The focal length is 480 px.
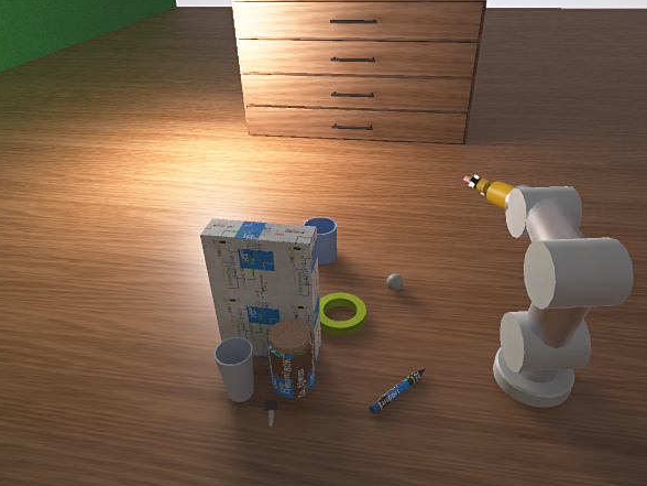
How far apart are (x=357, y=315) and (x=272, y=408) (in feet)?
0.90

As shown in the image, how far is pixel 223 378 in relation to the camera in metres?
0.85

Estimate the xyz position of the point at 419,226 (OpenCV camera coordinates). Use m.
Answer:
(0.278, -0.047, 1.373)

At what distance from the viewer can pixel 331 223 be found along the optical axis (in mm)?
1243

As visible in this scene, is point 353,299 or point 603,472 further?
point 353,299

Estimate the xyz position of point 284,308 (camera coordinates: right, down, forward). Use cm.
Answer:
(-7.2, 12.0, 88.5)

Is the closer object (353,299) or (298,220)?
(353,299)

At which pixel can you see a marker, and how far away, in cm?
(395, 391), 87.7 cm

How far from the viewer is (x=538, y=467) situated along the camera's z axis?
765 mm

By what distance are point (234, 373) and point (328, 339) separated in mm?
245

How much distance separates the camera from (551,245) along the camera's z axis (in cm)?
71.5

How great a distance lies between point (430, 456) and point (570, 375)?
0.31m

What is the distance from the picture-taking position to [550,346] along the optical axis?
805 millimetres

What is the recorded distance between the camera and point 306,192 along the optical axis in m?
1.56

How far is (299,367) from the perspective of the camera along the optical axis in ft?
2.77

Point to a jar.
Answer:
[291, 358]

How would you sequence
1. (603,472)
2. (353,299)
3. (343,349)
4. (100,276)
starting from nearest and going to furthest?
(603,472) < (343,349) < (353,299) < (100,276)

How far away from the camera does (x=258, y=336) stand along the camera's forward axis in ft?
3.09

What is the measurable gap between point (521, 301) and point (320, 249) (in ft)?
1.61

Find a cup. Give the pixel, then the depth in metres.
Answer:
(236, 373), 0.831 metres
